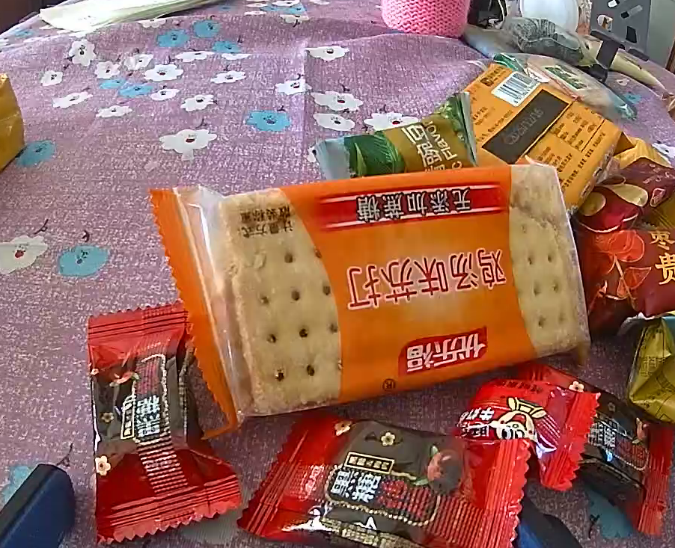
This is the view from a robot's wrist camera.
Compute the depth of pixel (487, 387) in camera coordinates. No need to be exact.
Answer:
0.11 m
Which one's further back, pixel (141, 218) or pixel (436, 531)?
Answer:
Pixel (141, 218)
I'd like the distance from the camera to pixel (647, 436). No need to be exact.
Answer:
0.11 m
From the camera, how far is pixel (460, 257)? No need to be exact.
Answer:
0.12 m
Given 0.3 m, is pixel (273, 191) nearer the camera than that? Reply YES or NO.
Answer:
YES
